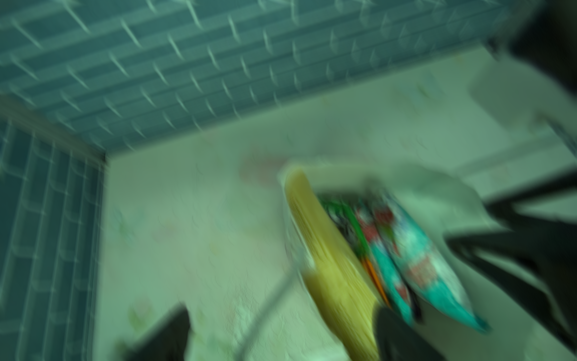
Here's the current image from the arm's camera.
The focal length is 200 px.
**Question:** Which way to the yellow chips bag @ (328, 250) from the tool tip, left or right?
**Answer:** right

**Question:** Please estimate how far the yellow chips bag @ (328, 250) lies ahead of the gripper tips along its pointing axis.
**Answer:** 91 mm

